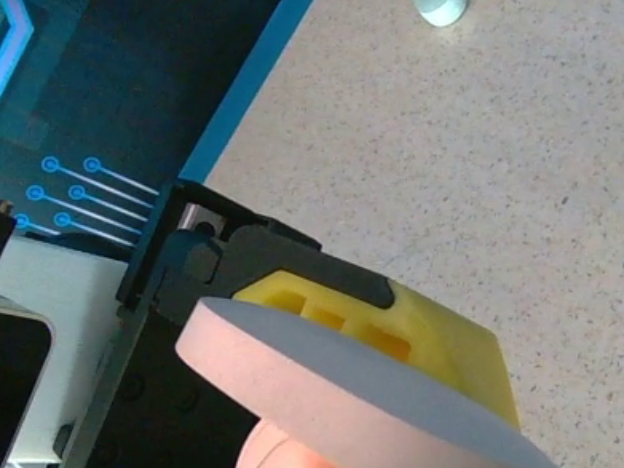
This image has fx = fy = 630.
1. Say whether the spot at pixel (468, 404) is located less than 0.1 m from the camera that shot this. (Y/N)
Y
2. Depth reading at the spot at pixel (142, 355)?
0.143 m
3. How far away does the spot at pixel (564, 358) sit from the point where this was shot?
0.366 m
